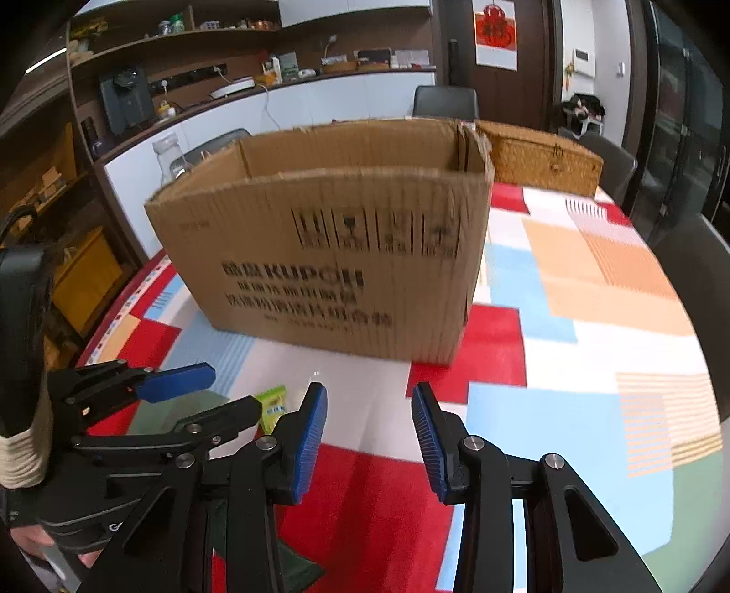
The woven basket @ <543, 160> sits 15.0 inches from the camera.
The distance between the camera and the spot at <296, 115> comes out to 58.3 inches.
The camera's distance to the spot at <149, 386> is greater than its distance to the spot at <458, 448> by 2.0 inches.
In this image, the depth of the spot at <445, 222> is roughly 4.6 inches.
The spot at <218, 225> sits 5.8 inches from the camera.
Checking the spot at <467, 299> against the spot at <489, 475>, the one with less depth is the spot at <489, 475>.
